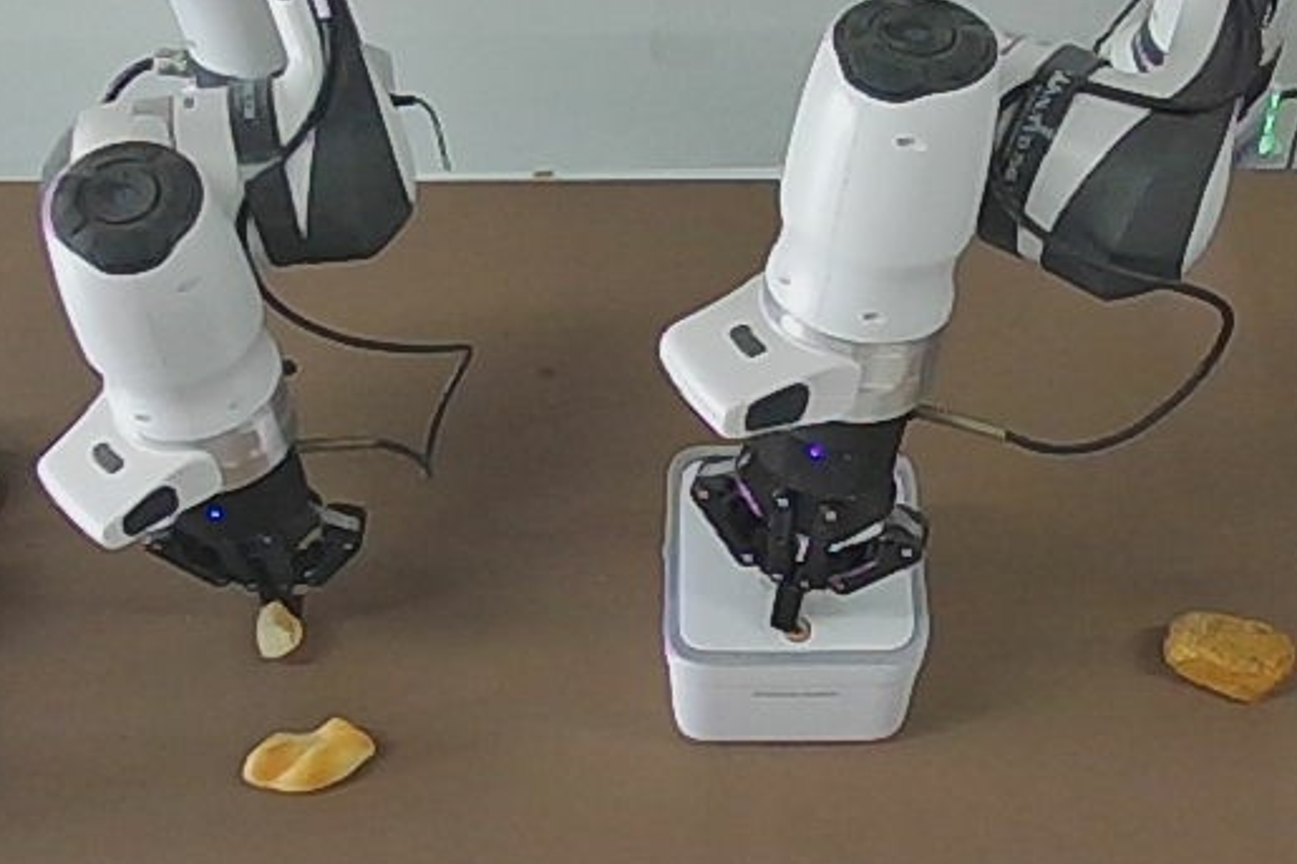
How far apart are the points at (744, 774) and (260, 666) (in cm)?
31.5
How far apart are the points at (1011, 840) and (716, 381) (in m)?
0.388
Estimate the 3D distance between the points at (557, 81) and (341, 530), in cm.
116.4
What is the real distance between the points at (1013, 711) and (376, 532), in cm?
43.8
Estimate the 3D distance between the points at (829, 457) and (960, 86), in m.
0.195
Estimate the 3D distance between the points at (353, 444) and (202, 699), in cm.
20.9
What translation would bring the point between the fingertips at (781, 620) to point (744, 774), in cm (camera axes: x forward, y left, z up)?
7.4, 2.2, -10.1
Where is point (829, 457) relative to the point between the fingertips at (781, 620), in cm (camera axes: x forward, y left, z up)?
-12.9, -2.0, 9.1
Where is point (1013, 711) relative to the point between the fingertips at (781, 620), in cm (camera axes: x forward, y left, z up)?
10.1, -14.7, -6.7
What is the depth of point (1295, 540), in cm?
104.5
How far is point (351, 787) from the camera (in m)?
0.930
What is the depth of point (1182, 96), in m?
0.682
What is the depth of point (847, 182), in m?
0.641
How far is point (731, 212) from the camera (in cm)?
122.2
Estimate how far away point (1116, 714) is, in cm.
97.1
